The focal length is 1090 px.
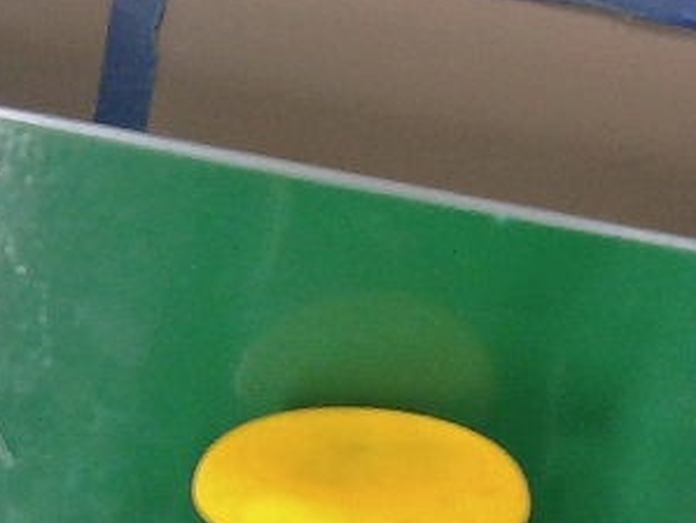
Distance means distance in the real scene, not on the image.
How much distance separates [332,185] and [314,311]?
17 millimetres

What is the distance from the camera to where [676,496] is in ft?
0.476

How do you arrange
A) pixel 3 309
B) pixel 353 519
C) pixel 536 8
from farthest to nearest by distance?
pixel 536 8
pixel 3 309
pixel 353 519

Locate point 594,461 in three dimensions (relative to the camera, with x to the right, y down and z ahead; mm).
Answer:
(33, 27, 144)

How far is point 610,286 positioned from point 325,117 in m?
0.083

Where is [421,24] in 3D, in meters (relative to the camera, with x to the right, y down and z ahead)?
(0.014, -0.044, 0.208)

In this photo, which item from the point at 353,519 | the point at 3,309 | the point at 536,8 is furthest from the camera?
the point at 536,8

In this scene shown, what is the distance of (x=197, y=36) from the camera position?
0.683 feet

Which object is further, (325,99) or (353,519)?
(325,99)

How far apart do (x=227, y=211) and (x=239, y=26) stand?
7.6 cm

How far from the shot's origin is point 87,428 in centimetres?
14.4

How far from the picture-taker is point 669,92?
20.9 cm

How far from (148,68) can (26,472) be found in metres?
0.091

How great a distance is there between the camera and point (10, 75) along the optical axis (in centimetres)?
20.8

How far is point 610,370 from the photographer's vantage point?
0.143 meters

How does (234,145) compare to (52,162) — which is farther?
(234,145)

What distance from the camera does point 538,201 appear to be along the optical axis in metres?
0.210

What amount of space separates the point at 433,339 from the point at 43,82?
0.342 feet

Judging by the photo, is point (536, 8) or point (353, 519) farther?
point (536, 8)

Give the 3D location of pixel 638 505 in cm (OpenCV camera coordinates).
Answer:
(4.0, 3.3, 14.5)

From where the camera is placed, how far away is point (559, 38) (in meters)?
0.208

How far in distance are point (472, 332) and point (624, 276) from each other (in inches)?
0.83

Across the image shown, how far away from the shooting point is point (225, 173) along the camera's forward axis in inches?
5.55
